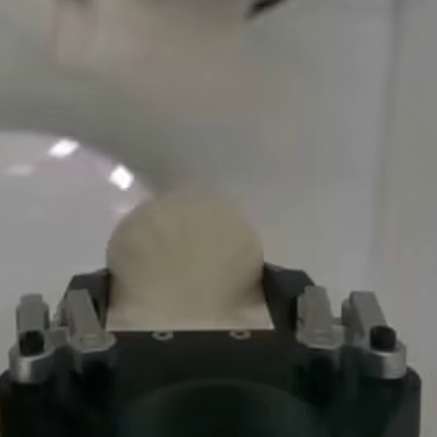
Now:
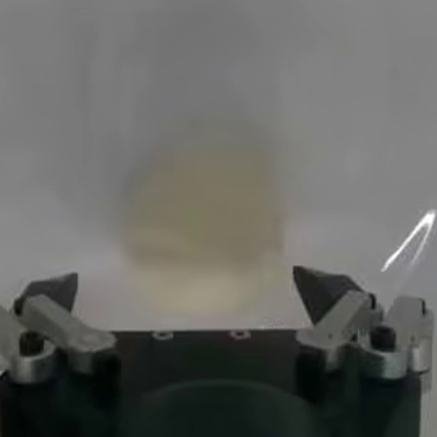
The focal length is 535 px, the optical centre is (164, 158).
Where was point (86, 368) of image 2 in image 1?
on the gripper
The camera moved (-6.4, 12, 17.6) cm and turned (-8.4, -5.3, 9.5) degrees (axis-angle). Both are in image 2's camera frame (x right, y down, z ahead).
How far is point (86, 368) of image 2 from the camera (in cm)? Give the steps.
Match in image 1: it moves with the camera, so can't triangulate
Depth by eye: about 14.7 cm
